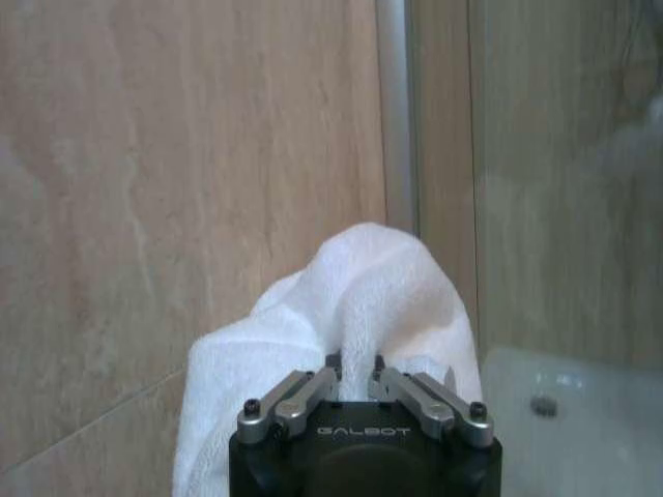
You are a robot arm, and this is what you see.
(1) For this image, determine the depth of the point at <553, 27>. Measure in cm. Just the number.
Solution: 44.0
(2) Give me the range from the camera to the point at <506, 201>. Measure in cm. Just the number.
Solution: 50.6
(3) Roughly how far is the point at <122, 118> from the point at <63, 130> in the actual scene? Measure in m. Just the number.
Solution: 0.032
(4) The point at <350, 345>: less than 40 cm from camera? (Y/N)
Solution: Y
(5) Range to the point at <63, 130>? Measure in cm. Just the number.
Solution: 18.4
